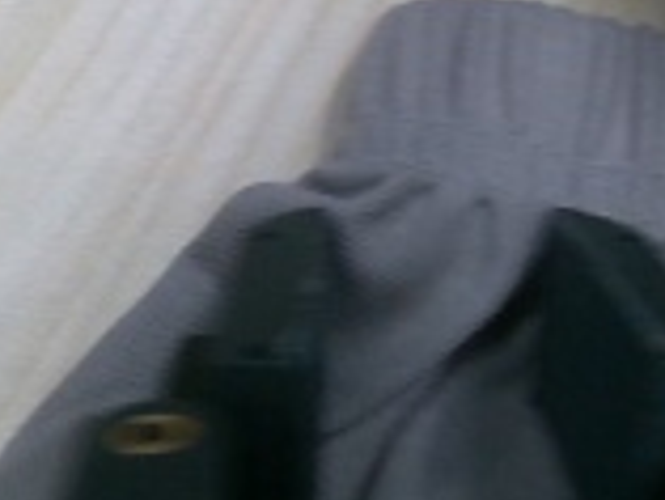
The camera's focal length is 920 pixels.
Query: What's the camera-distance offset of the spot at (167, 82) beyond the spot at (548, 120)? Tell me briefly.
Result: Estimated 2.3 centimeters.
Query: What's the camera-distance offset of the spot at (124, 31) beyond the spot at (489, 341)? Tell me briefly.
Result: Estimated 3.3 centimeters.
Query: Estimate the distance from the camera to the spot at (438, 341). Tell me briefly.
Result: The depth is 9.6 centimeters.
Query: Give me the depth of the spot at (387, 353). Tell me briefly.
Result: Somewhere near 9.6 centimeters.
Query: Measure the spot at (387, 353) to the spot at (167, 82), straight line. Tell me briefly.
Result: I'd say 5.6 centimeters.
Query: How far into the scene is the spot at (501, 226), counting from the camera? Tell me briefly.
Result: It's about 9.9 centimeters away.
